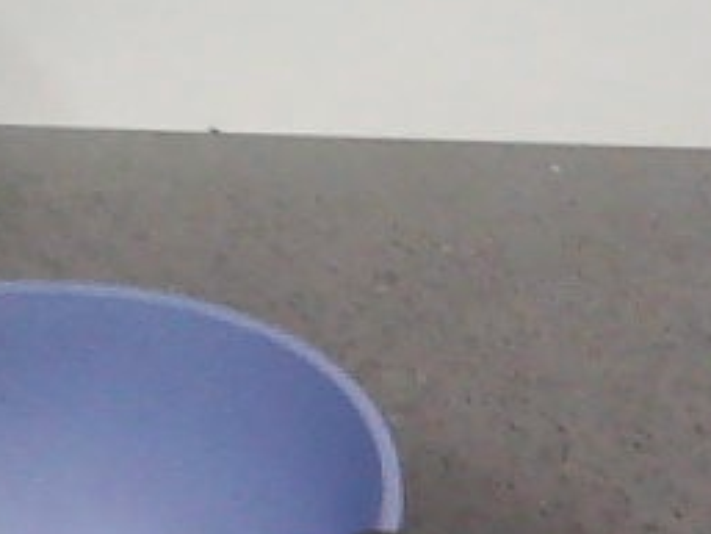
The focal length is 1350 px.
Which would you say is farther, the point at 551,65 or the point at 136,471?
the point at 551,65

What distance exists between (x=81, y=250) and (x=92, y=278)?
2.2 cm

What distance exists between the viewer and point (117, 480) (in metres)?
0.28

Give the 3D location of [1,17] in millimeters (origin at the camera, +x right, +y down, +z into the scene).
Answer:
(-152, -107, 581)

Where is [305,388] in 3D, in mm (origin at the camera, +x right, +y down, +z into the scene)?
(-10, 23, 259)

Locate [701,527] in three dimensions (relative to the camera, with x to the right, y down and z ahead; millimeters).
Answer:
(86, 65, 337)

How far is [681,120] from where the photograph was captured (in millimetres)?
593

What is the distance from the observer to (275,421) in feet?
0.86

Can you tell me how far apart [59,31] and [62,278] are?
0.545 ft

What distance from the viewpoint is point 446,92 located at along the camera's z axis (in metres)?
0.59

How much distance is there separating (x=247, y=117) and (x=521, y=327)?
212mm

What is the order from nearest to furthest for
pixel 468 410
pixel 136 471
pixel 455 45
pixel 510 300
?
pixel 136 471 → pixel 468 410 → pixel 510 300 → pixel 455 45

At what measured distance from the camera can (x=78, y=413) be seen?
290 millimetres

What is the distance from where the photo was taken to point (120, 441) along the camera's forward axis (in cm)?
28.6

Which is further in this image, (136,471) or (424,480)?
(424,480)

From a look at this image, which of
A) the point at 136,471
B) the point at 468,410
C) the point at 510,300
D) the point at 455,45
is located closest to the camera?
the point at 136,471

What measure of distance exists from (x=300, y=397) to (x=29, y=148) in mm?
338

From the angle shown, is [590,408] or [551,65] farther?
[551,65]

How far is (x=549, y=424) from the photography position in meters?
0.38

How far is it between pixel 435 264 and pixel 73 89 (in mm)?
209

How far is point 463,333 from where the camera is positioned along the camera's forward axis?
0.43 meters

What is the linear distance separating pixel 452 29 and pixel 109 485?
34.3 centimetres

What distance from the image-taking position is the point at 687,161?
56.9 cm
